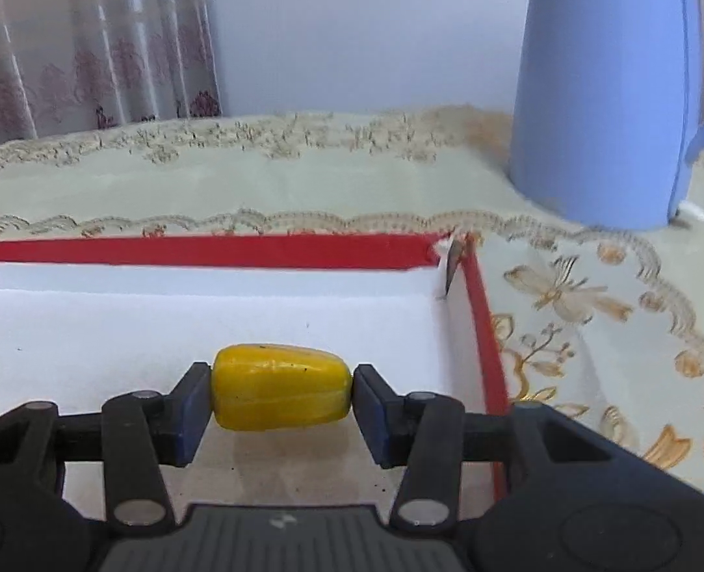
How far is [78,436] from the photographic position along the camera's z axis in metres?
0.079

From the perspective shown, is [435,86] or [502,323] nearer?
[502,323]

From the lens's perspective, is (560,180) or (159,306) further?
(560,180)

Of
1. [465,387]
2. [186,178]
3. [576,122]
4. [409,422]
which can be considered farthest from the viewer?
[186,178]

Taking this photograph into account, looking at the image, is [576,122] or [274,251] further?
[576,122]

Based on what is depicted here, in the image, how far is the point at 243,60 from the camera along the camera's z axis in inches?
45.18

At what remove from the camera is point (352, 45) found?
3.311 ft

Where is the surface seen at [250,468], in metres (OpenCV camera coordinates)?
(-0.036, 0.069, 0.169)

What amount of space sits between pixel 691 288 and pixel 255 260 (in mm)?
265

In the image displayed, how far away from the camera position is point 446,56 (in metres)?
0.938

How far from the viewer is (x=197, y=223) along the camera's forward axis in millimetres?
323

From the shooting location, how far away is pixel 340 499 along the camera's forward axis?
159mm

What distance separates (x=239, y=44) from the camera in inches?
44.27

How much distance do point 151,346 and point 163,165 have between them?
0.250 m

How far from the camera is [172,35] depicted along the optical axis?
108.8 centimetres

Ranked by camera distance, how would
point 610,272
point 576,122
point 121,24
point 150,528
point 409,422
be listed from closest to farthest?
point 150,528, point 409,422, point 610,272, point 576,122, point 121,24

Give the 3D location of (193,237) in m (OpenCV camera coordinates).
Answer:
(-0.082, -0.025, 0.241)

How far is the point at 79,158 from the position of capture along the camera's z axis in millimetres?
442

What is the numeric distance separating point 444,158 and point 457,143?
1.47 inches

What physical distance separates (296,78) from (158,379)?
1069 millimetres

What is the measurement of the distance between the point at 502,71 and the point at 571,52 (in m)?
0.717

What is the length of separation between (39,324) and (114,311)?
0.047m

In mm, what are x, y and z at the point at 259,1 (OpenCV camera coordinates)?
(-208, -698, 1028)
